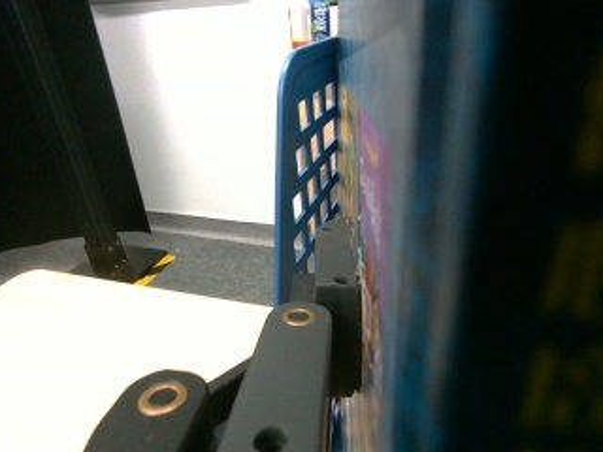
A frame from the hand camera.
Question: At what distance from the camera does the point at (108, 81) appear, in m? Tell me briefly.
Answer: It's 1.30 m away.

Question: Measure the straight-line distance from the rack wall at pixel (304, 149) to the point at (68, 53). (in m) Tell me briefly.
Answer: Straight line: 1.37 m.

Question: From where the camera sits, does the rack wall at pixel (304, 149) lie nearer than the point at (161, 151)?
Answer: Yes.

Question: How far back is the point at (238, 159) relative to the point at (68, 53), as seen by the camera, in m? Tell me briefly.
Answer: The gap is 0.31 m.

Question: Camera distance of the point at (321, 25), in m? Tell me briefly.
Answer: Looks like 1.38 m.

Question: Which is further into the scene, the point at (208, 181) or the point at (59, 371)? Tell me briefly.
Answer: That would be the point at (208, 181).

